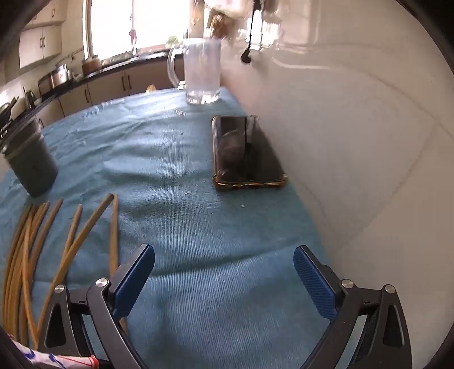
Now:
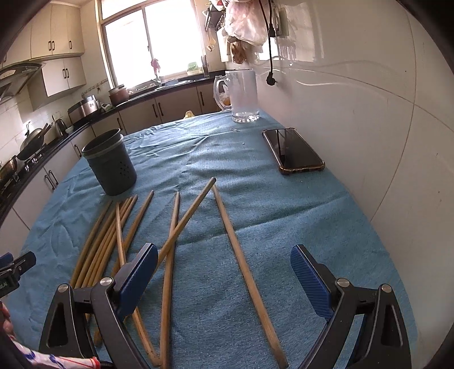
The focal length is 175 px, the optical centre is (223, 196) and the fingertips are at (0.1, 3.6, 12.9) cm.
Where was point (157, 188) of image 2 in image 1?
[67, 194]
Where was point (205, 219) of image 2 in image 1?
[97, 254]
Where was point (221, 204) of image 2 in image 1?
[115, 233]
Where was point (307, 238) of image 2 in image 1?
[220, 318]
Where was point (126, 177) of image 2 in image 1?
[43, 178]
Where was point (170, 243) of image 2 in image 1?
[59, 279]
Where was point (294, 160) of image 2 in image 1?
[241, 169]
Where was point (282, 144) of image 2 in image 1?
[232, 140]
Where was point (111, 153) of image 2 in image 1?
[24, 152]
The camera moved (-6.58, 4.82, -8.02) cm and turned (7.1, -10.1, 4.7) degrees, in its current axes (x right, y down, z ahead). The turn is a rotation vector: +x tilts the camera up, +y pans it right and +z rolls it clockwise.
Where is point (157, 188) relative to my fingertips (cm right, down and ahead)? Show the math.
Match in image 1: (67, 194)
Lens distortion: too large to triangulate
Estimated depth ~ 27.3 cm
Right of the camera ~ -10.9 cm
Down from the camera ~ -1.4 cm
Offset = (right, down, depth) - fingertips = (-10.9, -1.4, 27.3) - (0.1, 3.6, 12.9) = (-11.0, -5.0, 14.4) cm
Would closing now pinch that exact spot? no
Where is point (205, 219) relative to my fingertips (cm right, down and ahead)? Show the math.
Match in image 1: (97, 254)
Lens distortion: too large to triangulate
Estimated depth ~ 21.0 cm
Right of the camera = (x - centre x) * depth / focal length = (205 - 223) * 21.0 / 175 = -2.2 cm
Down from the camera = (y - centre y) * depth / focal length = (219 - 196) * 21.0 / 175 = 2.8 cm
Offset = (right, down, depth) - fingertips = (-2.2, 2.8, 21.0) - (0.1, 3.6, 12.9) = (-2.3, -0.8, 8.1) cm
Would closing now pinch that exact spot? no
